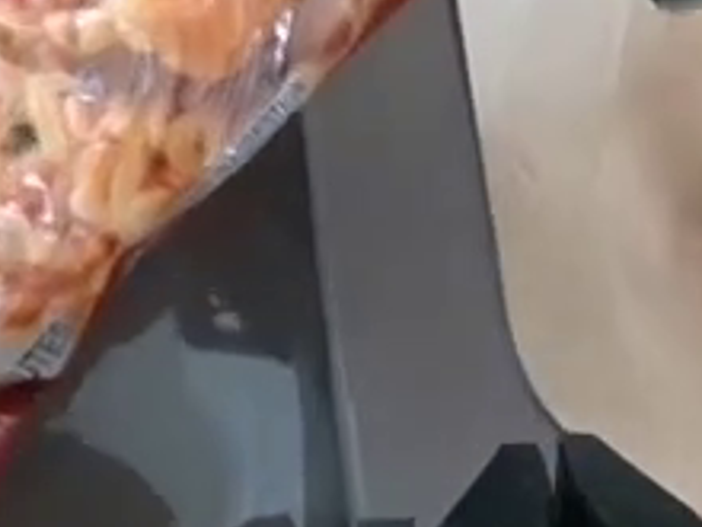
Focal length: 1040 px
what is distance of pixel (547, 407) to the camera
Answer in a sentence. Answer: I'd estimate 189 mm.
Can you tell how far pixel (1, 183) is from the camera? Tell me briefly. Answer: Around 115 mm.
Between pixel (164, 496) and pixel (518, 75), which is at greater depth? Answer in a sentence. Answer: Pixel (518, 75) is further away.
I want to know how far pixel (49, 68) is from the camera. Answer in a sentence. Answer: That's 117 mm.
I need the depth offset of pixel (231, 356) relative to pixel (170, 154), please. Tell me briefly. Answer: Approximately 56 mm.
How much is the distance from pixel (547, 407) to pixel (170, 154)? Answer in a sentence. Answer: That's roughly 97 mm.
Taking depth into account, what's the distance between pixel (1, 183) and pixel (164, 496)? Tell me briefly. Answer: Straight line: 70 mm.
